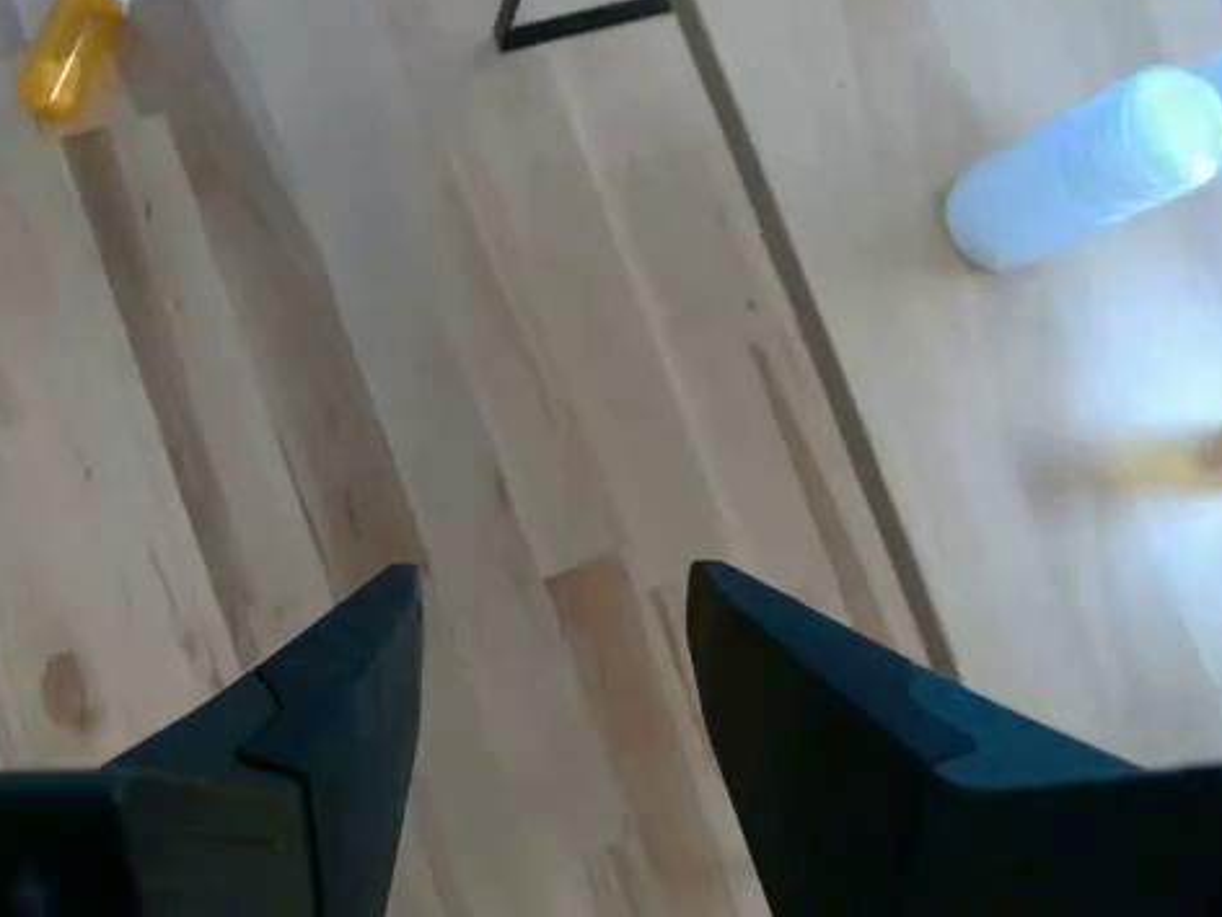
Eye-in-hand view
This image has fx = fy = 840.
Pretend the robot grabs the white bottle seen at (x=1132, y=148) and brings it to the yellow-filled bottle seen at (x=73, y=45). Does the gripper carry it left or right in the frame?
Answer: Left.
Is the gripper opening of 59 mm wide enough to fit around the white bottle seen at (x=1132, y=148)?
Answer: Yes.
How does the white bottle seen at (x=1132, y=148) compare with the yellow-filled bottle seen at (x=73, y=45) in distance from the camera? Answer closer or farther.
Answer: Closer.
